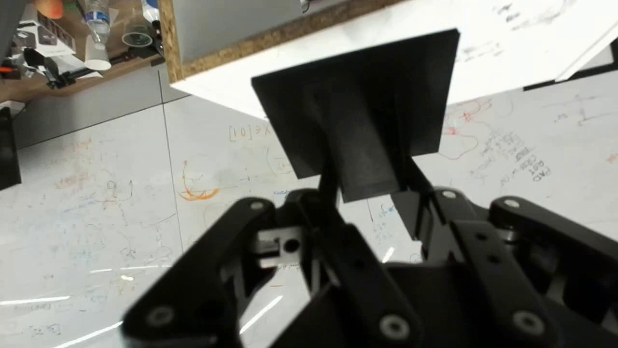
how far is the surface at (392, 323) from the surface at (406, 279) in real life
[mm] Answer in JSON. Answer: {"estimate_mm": 21}
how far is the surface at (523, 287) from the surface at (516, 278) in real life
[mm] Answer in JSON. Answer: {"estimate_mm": 3}
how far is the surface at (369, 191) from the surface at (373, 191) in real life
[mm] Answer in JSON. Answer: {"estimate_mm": 2}
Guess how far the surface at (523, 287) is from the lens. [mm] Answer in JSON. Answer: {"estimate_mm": 80}
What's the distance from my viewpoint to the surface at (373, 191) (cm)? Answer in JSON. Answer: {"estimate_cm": 16.4}
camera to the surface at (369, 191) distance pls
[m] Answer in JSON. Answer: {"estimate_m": 0.164}
